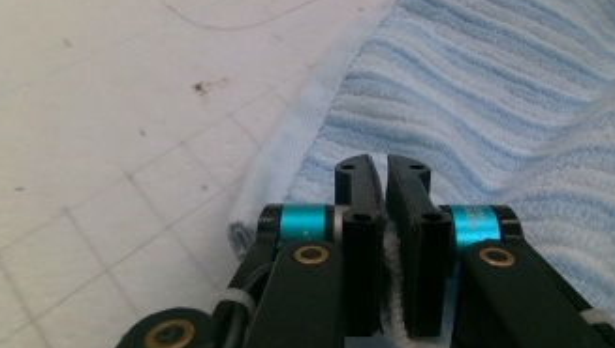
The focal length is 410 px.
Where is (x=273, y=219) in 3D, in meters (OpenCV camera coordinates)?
(-0.007, 0.009, 0.086)

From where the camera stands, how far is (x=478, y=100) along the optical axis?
150 millimetres

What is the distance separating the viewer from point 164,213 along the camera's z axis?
0.13 metres

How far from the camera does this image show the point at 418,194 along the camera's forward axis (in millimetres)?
85

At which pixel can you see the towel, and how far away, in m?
(521,106), 0.151 m

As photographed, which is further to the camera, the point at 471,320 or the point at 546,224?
the point at 546,224

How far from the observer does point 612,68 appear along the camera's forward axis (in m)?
0.16

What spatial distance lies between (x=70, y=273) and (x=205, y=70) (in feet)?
0.28

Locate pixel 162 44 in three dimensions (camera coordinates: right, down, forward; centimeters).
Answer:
(-5.9, -5.3, 17.1)

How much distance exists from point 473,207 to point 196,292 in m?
0.08

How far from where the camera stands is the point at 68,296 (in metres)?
0.12

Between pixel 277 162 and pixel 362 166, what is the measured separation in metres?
0.03

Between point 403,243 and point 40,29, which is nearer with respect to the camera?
point 403,243

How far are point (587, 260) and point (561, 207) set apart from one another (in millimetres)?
15

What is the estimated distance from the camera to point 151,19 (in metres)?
0.18

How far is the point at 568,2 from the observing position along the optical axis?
0.557ft

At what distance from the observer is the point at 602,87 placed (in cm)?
15.4
